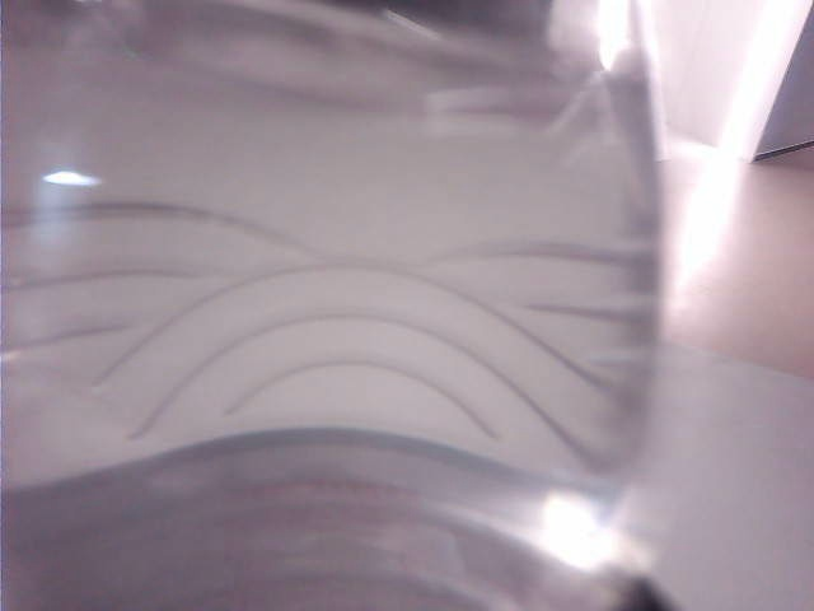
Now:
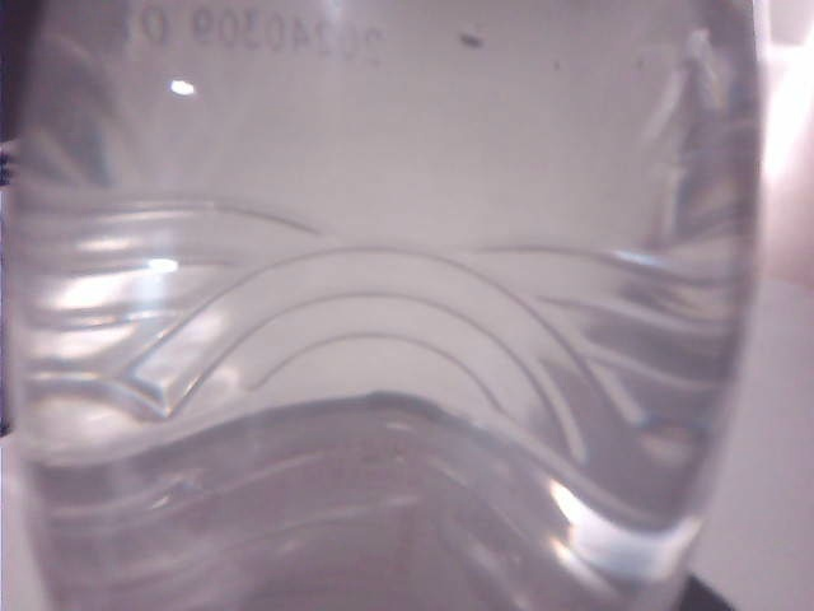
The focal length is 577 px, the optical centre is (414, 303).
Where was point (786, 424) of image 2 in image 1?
[698, 472]
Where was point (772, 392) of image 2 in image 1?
[685, 442]
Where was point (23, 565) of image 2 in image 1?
out of view
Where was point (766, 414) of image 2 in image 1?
[679, 462]
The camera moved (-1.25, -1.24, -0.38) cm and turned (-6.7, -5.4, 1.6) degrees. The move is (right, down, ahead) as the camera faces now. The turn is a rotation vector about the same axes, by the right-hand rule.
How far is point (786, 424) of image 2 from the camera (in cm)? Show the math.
In image 1: (698, 472)
Lens distortion: small
With the camera's turn undone = (698, 472) rotated by (6.7, 5.4, -1.6) degrees = (764, 399)
Parallax in y = 399 - 424 = -25 px
Pixels from centre = 399 - 303 = 96 px
Depth = (focal length · move down - pixels from centre · move ahead) / parallax = (577 · (-1.24) - 96 · (-0.38)) / (-25) = (-715.48 - (-36.48)) / (-25) = -679 / (-25) = 27.2 cm
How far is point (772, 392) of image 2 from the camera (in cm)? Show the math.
In image 1: (685, 442)
Lens distortion: small
With the camera's turn undone = (685, 442) rotated by (6.7, 5.4, -1.6) degrees = (751, 369)
Parallax in y = 369 - 392 = -23 px
Pixels from centre = 369 - 303 = 66 px
Depth = (focal length · move down - pixels from centre · move ahead) / parallax = (577 · (-1.24) - 66 · (-0.38)) / (-23) = (-715.48 - (-25.08)) / (-23) = -690.4 / (-23) = 30.0 cm
